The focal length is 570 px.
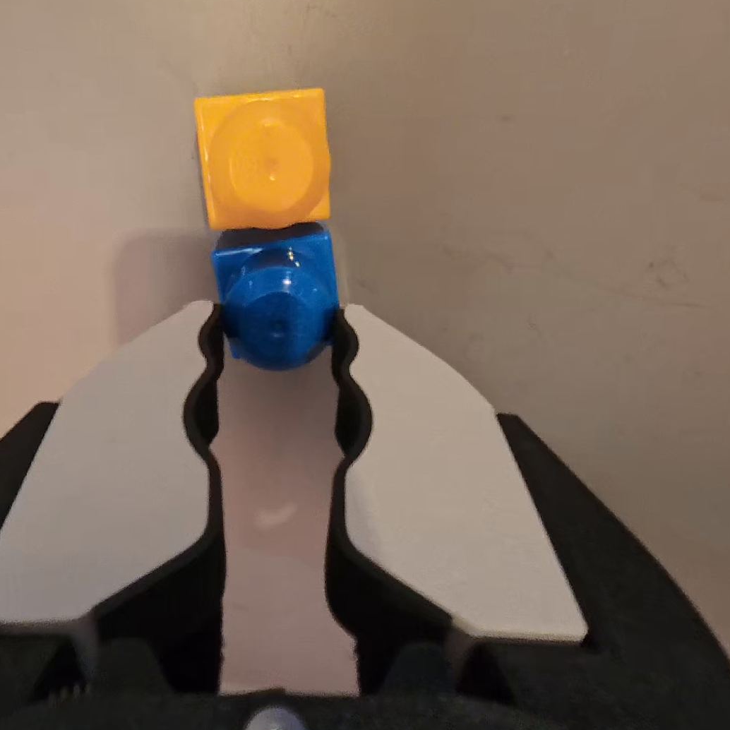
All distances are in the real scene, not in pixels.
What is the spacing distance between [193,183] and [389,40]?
71mm

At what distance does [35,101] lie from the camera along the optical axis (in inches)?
5.85

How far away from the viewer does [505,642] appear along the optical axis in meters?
0.066

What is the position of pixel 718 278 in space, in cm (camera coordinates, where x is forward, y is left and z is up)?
(22.6, -12.3, 3.2)

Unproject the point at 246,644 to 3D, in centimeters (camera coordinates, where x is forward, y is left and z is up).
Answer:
(24.7, 5.4, -12.2)

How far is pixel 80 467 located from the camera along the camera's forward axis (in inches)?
3.00

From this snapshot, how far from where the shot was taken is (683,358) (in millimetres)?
237

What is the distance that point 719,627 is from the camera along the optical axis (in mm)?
306

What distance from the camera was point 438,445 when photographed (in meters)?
0.090

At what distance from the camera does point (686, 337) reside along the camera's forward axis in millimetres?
234

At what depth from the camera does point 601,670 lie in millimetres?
65

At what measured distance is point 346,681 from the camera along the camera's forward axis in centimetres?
27.0

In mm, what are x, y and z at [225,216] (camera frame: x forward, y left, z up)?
(127, 33, 34)
